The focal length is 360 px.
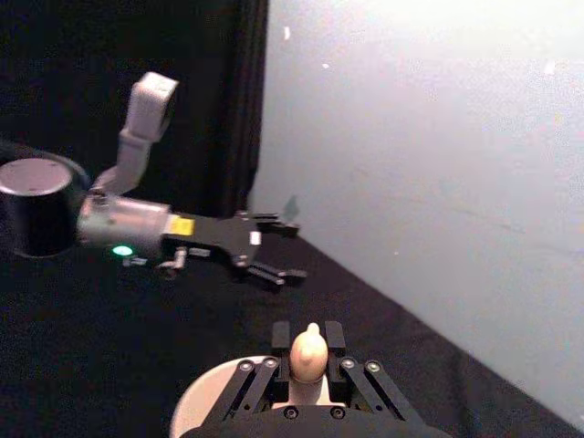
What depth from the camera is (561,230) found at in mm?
387

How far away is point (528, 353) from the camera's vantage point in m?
0.42

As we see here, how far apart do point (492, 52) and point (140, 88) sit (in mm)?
421

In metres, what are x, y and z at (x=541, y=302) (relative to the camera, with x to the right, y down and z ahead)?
(0.287, 0.095, 0.406)

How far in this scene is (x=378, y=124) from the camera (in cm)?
61.4

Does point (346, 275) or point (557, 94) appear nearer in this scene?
point (557, 94)

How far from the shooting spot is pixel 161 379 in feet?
1.16

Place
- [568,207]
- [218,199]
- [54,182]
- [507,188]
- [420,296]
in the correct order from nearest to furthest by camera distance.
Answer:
[54,182] → [568,207] → [507,188] → [420,296] → [218,199]

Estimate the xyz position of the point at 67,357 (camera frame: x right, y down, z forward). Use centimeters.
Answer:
(-22.8, 14.2, 36.5)

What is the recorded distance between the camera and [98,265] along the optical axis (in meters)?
0.56

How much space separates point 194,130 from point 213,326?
2.083 ft

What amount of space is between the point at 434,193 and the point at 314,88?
381mm

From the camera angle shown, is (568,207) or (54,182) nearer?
(54,182)

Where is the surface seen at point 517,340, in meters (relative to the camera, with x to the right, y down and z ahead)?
(0.274, 0.147, 0.428)

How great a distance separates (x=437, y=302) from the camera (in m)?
0.52

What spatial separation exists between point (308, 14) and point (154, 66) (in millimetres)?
382

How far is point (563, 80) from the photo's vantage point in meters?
0.38

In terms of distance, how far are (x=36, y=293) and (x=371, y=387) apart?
498 mm

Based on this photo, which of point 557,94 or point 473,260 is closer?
point 557,94

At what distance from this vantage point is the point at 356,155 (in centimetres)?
66.3

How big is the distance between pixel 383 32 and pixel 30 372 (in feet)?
2.18

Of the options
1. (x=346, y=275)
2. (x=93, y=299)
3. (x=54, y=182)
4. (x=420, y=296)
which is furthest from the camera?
(x=346, y=275)

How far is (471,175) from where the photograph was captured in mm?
474
